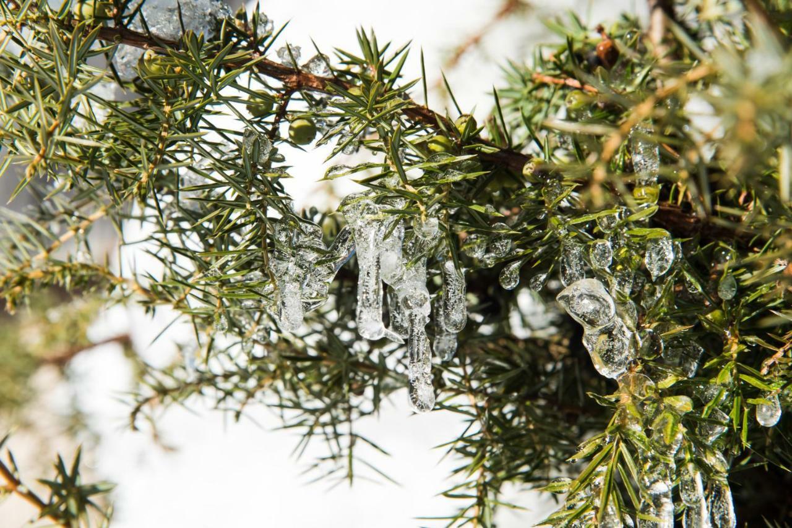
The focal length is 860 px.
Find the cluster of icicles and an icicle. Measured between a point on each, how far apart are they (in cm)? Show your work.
Cluster of icicles: pixel (375, 274), depth ≈ 21.3 cm
Icicle: pixel (367, 264), depth ≈ 21.3 cm
Gap in the image plane ≈ 0.3 cm
Depth gap = 21.3 - 21.3 = 0.0 cm
Straight-line distance = sqrt(gap in the image plane^2 + depth gap^2) = sqrt(0.3^2 + 0.0^2) = 0.3 cm
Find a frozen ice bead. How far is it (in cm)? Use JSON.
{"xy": [588, 303], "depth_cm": 19.9}
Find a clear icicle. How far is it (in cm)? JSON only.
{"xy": [420, 366], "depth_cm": 22.1}
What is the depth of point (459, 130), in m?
0.214
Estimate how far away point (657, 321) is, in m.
0.211
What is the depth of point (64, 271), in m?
0.294
